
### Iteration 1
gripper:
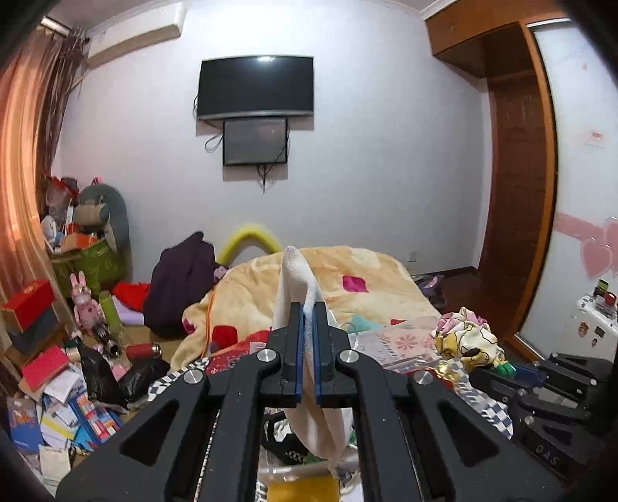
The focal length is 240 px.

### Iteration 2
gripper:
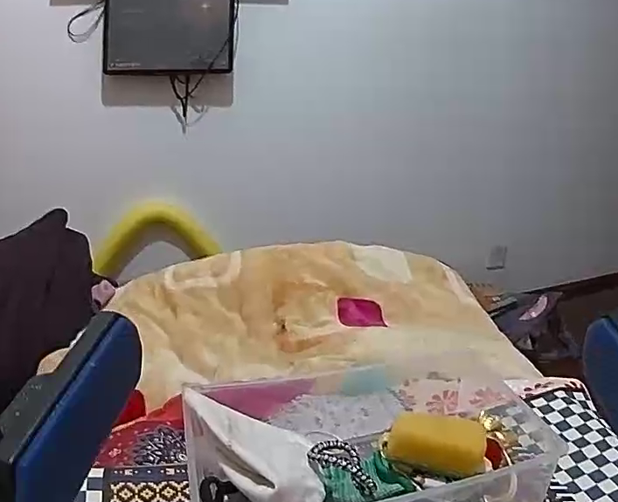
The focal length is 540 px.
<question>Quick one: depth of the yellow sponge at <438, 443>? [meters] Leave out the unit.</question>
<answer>0.33</answer>
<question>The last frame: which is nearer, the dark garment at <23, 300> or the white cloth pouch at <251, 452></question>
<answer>white cloth pouch</answer>
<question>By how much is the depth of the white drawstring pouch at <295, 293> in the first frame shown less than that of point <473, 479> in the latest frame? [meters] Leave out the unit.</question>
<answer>0.19</answer>
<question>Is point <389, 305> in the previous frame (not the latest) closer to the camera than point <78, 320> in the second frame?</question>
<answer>Yep.</answer>
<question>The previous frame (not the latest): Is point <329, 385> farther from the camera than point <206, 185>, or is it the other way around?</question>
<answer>point <206, 185></answer>
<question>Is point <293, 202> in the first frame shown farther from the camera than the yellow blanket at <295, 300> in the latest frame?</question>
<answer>Yep.</answer>
